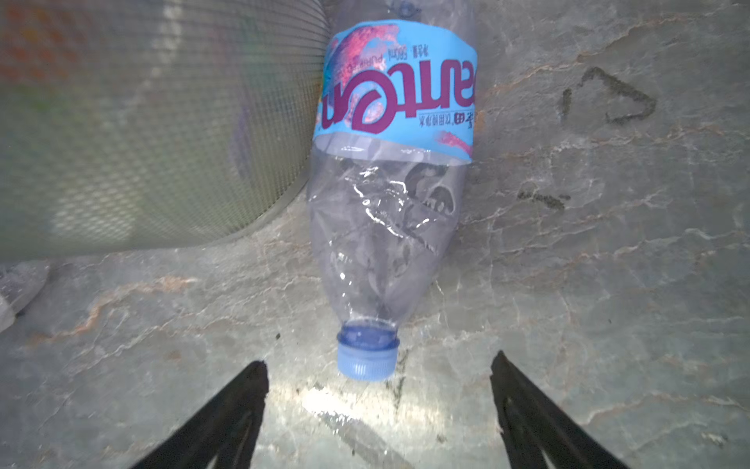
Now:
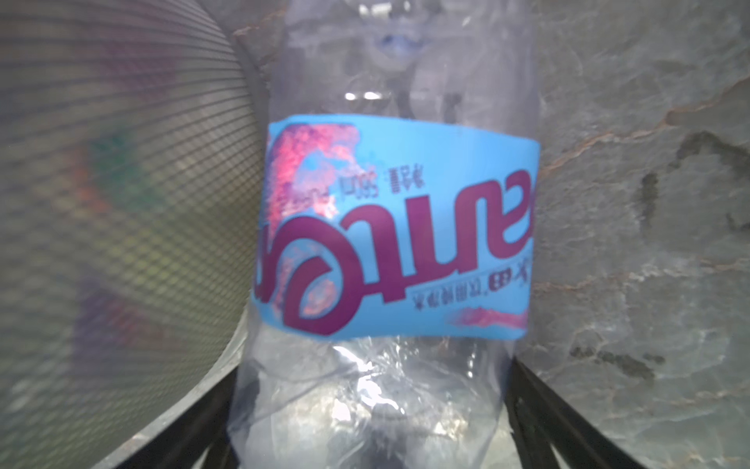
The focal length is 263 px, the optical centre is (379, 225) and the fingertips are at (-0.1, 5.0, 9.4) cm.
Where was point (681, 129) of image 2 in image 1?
[584, 65]
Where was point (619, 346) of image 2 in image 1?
[546, 190]
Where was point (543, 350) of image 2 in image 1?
[502, 195]
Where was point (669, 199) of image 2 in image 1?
[577, 104]
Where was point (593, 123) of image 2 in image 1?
[538, 58]
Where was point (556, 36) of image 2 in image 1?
[520, 6]
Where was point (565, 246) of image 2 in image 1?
[518, 130]
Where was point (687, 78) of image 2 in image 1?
[589, 37]
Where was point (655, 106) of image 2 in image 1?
[572, 51]
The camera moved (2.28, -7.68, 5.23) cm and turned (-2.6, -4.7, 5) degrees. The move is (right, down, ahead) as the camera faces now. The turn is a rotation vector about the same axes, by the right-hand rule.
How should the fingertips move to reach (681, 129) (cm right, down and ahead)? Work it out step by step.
Same point in image 1: (584, 65)
Lens distortion: small, but non-square pixels can throw off triangulation
Depth ≈ 9.0 cm
Right of the camera ≈ 10.4 cm
Down from the camera ≈ -3.1 cm
Offset = (right, down, depth) - fingertips = (10.4, -3.1, 9.0) - (-0.1, 5.0, 9.4) = (10.5, -8.1, -0.4) cm
Between the fingers? no
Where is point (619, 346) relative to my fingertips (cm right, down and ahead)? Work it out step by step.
Same point in image 1: (546, 190)
Lens distortion: small
With the camera's turn undone = (546, 190) rotated by (2.6, 4.7, -5) degrees = (575, 159)
Shift in y = 159 - 346 = -187 px
Pixels from centre = 159 - 225 = -66 px
Depth = (focal length · move down - pixels from centre · move ahead) / shift = (263 · (-7.68) - (-66) · 5.23) / (-187) = (-2019.84 - (-345.18)) / (-187) = -1674.66 / (-187) = 9.0 cm
Right of the camera ≈ 8.2 cm
Down from the camera ≈ 3.9 cm
Offset = (right, down, depth) - fingertips = (8.2, 3.9, 9.0) - (-0.1, 5.0, 9.4) = (8.3, -1.1, -0.4) cm
Between the fingers? no
